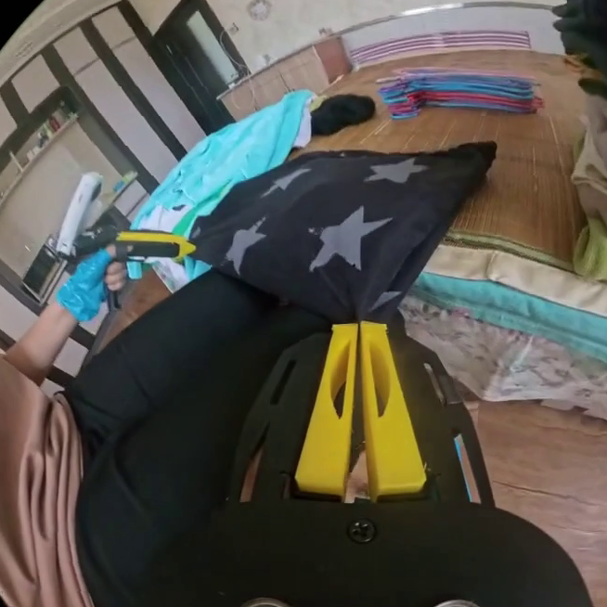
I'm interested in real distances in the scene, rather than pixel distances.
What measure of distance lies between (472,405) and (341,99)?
0.95 m

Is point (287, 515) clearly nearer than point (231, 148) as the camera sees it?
Yes

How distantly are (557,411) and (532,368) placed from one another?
0.50 meters

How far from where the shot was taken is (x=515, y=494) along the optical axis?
1.335 ft

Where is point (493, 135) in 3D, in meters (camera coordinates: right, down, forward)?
(0.327, -0.327, 0.342)

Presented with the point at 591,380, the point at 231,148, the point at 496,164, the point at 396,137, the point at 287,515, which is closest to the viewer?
the point at 287,515

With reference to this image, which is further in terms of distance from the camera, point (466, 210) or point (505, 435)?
point (505, 435)

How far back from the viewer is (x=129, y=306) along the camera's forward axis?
9.112ft

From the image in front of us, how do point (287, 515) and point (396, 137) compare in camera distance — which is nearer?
point (287, 515)

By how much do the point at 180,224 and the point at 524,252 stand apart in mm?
653

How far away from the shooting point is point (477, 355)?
0.32 metres

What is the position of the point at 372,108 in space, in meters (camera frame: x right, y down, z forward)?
(0.162, -0.558, 0.609)

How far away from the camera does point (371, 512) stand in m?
0.04

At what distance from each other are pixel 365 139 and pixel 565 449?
0.97 m

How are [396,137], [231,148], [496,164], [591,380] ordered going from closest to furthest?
[591,380], [496,164], [396,137], [231,148]

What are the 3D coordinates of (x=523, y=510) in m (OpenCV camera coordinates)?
(0.549, 0.546, 0.370)

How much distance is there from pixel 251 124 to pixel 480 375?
0.96m

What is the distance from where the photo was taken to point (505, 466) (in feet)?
1.53

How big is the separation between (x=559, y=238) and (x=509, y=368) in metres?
0.19

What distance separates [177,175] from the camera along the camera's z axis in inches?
36.94

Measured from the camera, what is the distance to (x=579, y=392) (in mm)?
230

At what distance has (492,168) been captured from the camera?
0.951 ft

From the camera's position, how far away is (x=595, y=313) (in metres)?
0.14
